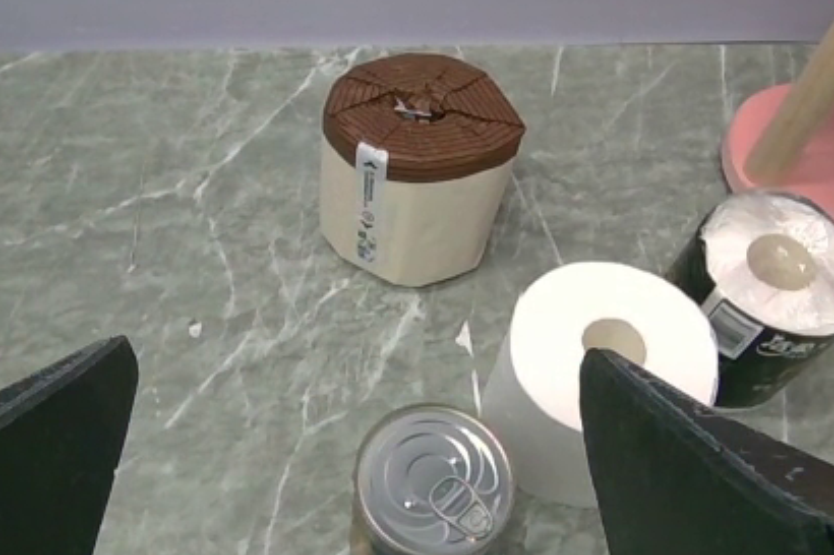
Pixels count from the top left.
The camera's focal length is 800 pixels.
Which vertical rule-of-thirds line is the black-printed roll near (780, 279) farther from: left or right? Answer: left
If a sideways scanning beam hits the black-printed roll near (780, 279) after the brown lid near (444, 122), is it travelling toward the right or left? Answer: right
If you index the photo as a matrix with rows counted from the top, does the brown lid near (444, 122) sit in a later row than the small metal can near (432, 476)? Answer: no
